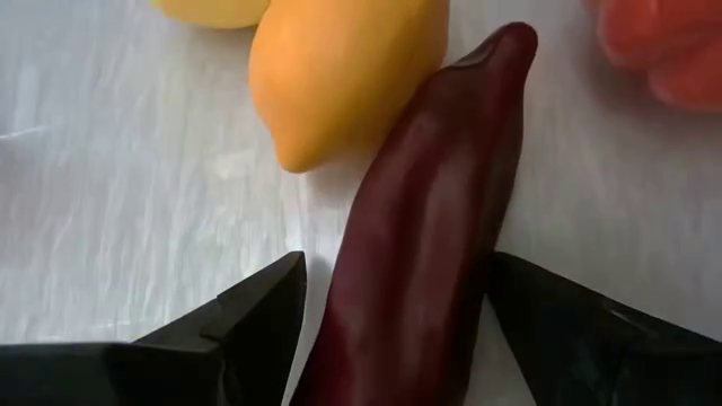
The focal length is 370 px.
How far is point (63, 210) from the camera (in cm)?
14.1
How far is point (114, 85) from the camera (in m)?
0.154
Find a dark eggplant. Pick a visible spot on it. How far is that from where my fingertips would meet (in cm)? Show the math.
Where the fingertips would meet: pixel (398, 270), depth ≈ 11.0 cm
Dark eggplant: pixel (434, 214), depth ≈ 8.4 cm
Ahead = object depth - fingertip depth = 8.4 - 11.0 = -2.6 cm
Right of the fingertips ≈ 0.6 cm
Down from the fingertips ≈ -1.7 cm
Straight-line distance = √(ahead² + right² + down²) = √((-2.6)² + 0.6² + (-1.7)²) = 3.2 cm
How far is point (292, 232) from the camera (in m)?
0.126
